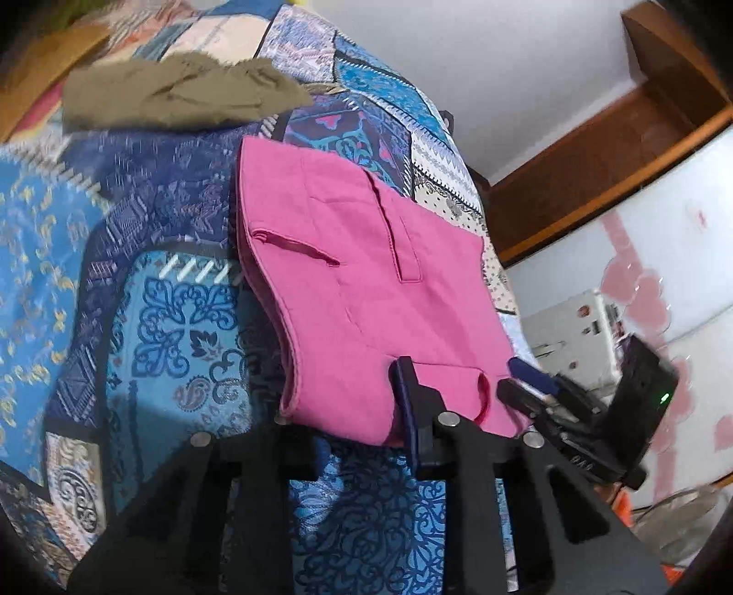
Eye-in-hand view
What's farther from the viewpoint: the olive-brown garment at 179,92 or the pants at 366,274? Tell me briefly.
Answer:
The olive-brown garment, I'd say.
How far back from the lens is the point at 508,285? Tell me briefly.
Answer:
0.474 m or so.
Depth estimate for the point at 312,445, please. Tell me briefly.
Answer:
Somewhere near 0.069 m.
